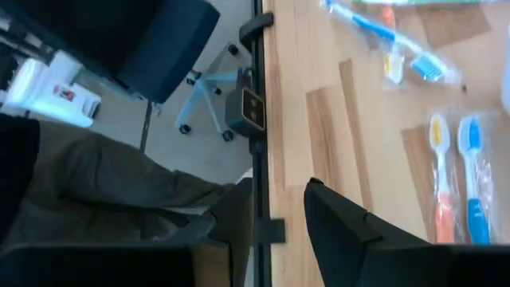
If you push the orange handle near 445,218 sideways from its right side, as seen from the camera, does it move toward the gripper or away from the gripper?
Toward the gripper.
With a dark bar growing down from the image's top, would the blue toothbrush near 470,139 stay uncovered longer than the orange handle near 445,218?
No.
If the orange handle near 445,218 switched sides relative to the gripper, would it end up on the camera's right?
No.
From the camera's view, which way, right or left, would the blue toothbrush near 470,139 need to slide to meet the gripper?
Left.
